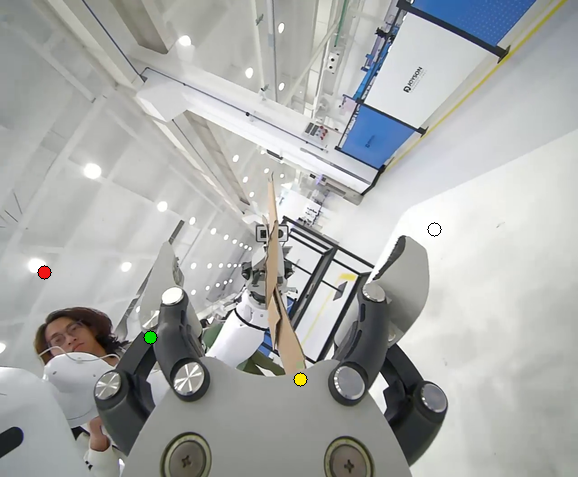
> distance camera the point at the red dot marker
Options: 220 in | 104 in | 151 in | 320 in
104 in
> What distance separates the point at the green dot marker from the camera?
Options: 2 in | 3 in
3 in
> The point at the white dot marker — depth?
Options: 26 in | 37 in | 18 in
18 in
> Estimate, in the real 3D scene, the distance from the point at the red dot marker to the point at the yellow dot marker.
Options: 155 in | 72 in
155 in
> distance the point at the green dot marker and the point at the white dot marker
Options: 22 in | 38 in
22 in
